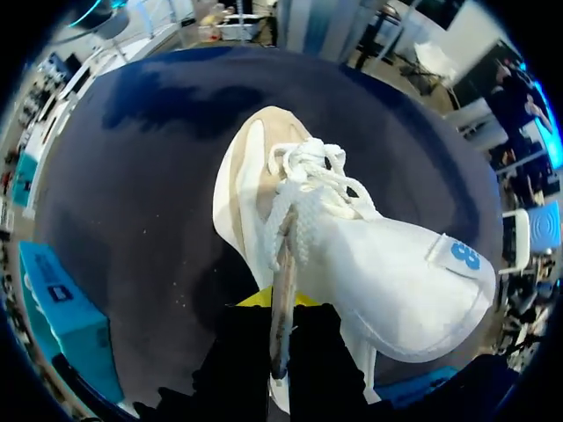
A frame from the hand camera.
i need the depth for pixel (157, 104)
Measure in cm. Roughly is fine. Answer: About 27 cm.
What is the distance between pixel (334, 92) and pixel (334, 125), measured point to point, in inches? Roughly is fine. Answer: About 3 in.
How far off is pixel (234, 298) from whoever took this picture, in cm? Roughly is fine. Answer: About 22 cm.
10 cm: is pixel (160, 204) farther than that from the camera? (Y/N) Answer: Y.
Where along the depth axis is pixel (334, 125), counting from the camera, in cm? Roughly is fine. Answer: About 27 cm.
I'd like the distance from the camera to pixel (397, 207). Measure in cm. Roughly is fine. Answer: About 25 cm.
